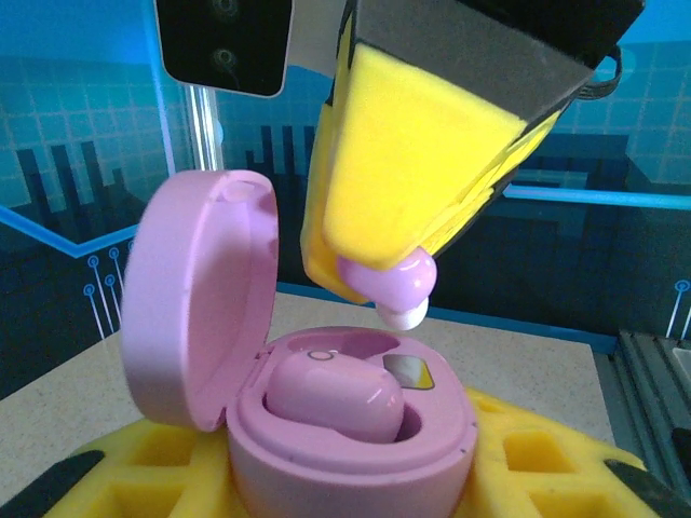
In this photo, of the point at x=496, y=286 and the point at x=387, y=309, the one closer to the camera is the point at x=387, y=309.
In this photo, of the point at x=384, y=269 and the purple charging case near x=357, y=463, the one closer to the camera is the purple charging case near x=357, y=463.
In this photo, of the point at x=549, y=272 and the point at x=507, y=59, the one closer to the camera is the point at x=507, y=59.
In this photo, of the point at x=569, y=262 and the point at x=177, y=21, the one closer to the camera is the point at x=177, y=21.
